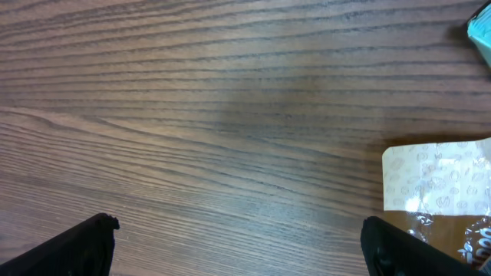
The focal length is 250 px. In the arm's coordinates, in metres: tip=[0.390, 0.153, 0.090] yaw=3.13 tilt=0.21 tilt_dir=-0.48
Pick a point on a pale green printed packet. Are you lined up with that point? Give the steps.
Pale green printed packet: pixel (479, 23)
Where the gripper would land: (268, 142)
Offset right in the image ≈ 0.106 m
Offset up in the image ≈ 0.077 m
Image right, in the arm's axes = (cos(yaw), sin(yaw)) = (cos(3.13), sin(3.13)) = (-1.000, 0.012)
Image up, in the arm's axes = (-sin(yaw), cos(yaw)) = (-0.012, -1.000)
Move = offset right × image right + offset up × image up = 0.106 × (-1.000, 0.012) + 0.077 × (-0.012, -1.000) = (-0.107, -0.076) m
Target = tip + move = (0.390, 0.153) + (-0.107, -0.076) = (0.283, 0.077) m
Length of the move = √((-0.107)² + (-0.076)²) = 0.131 m
Lined up (within 0.02 m)? 0.131 ≥ 0.02, so no
